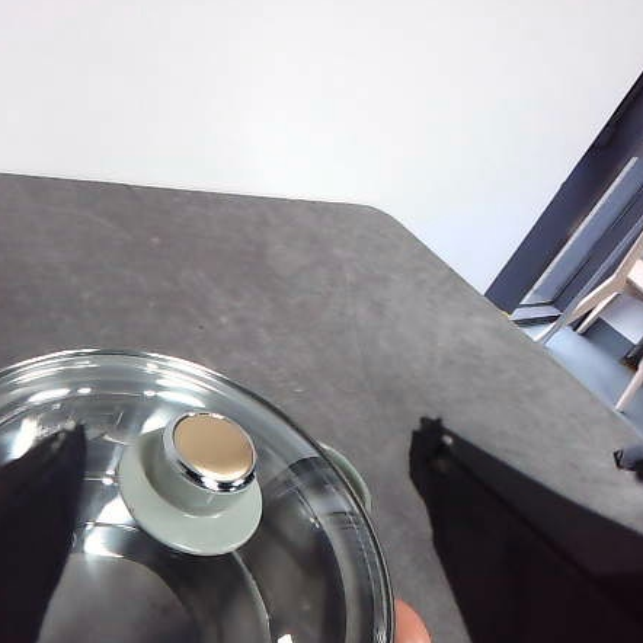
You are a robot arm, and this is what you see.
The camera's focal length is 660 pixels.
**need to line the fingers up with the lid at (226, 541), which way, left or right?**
Left

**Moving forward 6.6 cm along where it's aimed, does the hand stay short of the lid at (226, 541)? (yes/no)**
Yes

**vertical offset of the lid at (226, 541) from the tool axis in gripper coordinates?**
12.0 cm down

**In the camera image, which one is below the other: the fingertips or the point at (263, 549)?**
The point at (263, 549)

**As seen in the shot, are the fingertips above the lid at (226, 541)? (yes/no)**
Yes

